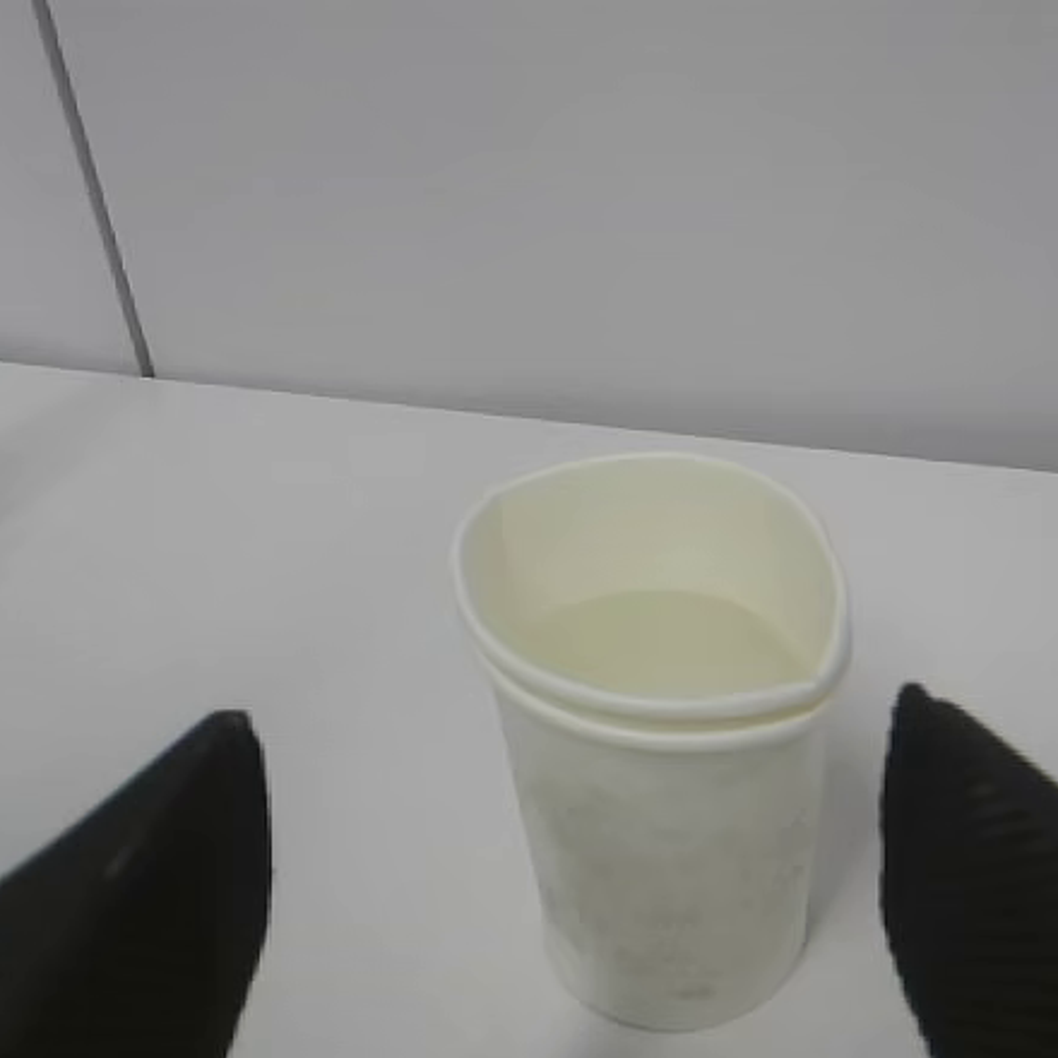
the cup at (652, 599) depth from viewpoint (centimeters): 24.4
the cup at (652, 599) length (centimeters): 10.6
